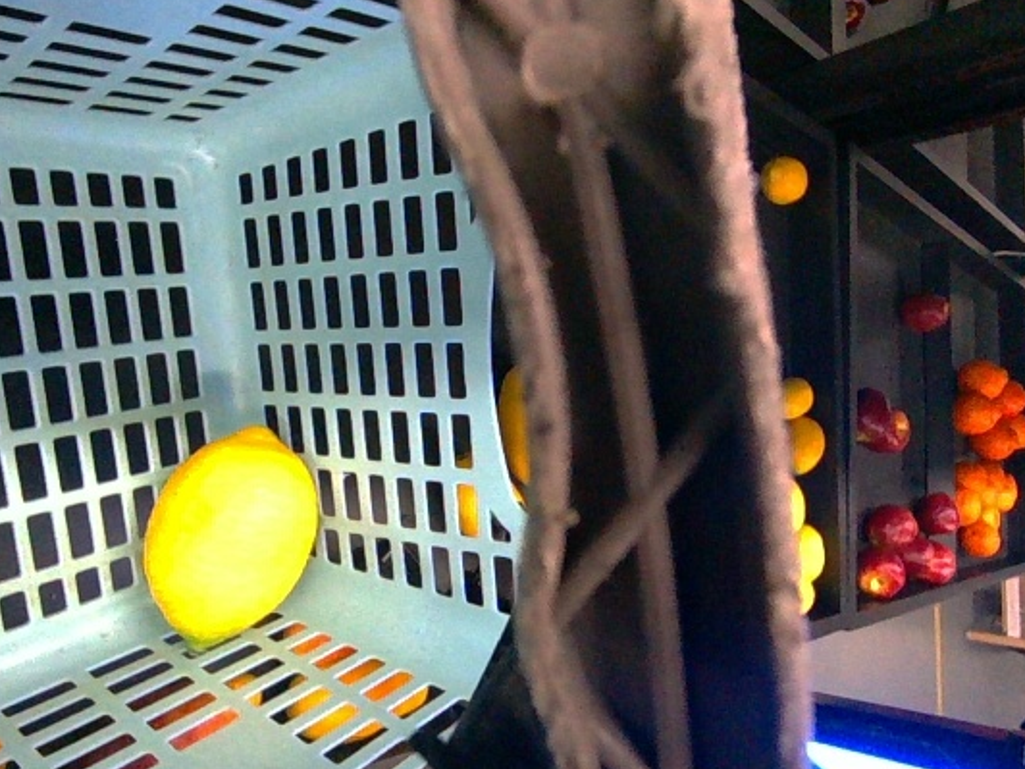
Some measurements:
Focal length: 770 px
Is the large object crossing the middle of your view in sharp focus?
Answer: No, it's rather blurry.
Is the lemon located at 234,530 small enough across to fit a 0.049 m opening?
Answer: No.
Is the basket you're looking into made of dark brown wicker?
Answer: No, it's pale blue plastic.
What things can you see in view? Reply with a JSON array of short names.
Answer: ["light blue plastic basket", "lemon", "yellow fruits", "red apples", "orange fruits", "dark display bins", "blurry brownish object", "bright blue-white light"]
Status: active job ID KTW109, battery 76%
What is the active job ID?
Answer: KTW109
